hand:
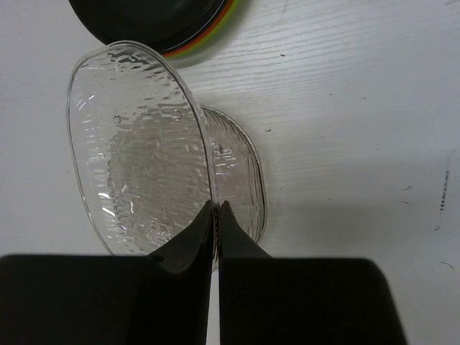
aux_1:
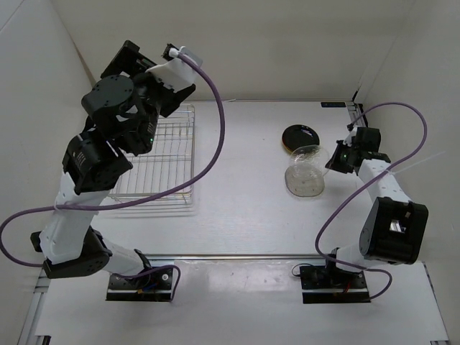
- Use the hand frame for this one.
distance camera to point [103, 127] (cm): 19.5
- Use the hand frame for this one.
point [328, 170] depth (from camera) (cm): 21.9
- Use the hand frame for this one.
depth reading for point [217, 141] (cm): 23.2
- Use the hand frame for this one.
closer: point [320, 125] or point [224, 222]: point [224, 222]
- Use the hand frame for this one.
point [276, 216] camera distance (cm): 24.0
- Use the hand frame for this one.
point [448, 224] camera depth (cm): 20.2
